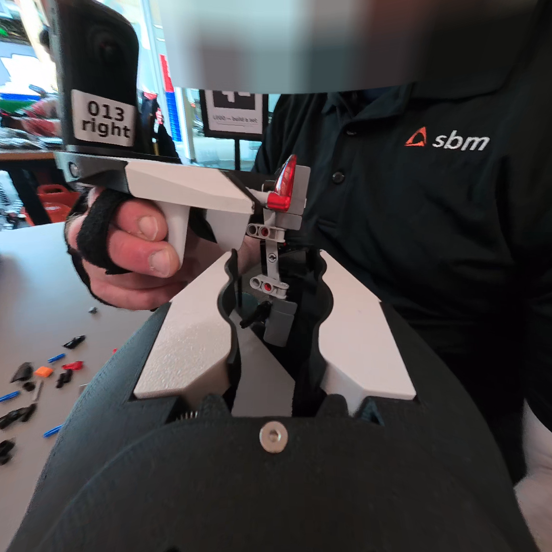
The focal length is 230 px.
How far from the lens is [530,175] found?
0.160 m

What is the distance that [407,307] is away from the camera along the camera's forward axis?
242mm

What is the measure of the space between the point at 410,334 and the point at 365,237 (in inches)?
7.31

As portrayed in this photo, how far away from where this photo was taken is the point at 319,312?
1.035 ft

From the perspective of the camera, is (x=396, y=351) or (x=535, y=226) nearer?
(x=396, y=351)

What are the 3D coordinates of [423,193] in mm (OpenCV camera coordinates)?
(130, -73, 204)

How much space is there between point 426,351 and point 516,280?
6.97 inches

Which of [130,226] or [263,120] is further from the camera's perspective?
[263,120]

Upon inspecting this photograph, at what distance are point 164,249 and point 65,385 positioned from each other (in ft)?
0.865

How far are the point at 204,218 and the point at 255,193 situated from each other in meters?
0.087

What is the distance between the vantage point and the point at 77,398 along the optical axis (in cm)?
25.2

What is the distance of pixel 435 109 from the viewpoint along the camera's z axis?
204 millimetres

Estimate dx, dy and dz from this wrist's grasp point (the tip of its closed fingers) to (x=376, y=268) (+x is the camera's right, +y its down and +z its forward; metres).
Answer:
(0.109, 0.008, 0.101)

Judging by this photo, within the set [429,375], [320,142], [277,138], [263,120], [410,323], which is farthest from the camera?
[263,120]

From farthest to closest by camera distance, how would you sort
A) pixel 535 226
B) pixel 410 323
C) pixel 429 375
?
pixel 410 323
pixel 535 226
pixel 429 375

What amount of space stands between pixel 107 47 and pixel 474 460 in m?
0.255

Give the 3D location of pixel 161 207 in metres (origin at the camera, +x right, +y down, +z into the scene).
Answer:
(-0.061, -0.037, 0.124)

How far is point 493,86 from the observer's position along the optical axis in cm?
18.0

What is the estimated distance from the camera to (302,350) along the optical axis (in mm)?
337

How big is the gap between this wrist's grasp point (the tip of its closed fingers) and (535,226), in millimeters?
182

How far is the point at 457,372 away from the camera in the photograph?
0.826ft

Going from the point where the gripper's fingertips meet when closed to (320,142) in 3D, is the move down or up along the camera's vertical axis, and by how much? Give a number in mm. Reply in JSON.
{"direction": "up", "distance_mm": 166}

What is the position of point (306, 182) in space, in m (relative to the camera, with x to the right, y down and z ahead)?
(0.015, -0.047, 0.117)

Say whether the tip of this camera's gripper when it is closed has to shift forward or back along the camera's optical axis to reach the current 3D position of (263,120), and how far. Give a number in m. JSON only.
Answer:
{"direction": "forward", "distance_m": 0.661}

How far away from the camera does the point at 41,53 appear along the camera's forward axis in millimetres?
3200

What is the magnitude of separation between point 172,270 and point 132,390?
0.250ft

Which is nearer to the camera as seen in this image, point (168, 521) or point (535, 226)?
point (168, 521)
